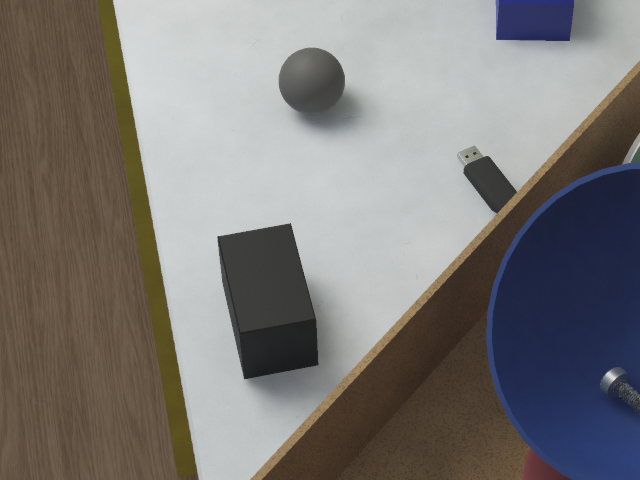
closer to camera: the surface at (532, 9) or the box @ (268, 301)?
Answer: The box @ (268, 301)
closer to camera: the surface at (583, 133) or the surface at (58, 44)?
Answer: The surface at (583, 133)
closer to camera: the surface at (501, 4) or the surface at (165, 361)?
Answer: The surface at (501, 4)
